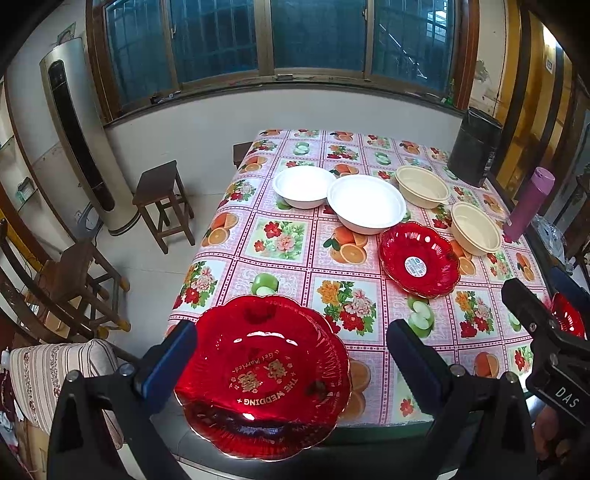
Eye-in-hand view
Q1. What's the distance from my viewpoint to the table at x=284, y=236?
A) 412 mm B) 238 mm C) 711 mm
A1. A

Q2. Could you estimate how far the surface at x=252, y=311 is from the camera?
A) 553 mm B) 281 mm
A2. B

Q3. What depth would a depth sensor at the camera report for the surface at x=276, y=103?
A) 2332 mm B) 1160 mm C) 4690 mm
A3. B

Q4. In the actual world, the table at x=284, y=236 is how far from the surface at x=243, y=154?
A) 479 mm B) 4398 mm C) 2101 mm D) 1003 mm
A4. D

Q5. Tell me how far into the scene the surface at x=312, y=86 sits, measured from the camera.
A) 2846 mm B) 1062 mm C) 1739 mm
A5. B

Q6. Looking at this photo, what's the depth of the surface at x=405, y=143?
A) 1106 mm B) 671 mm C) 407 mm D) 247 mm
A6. B

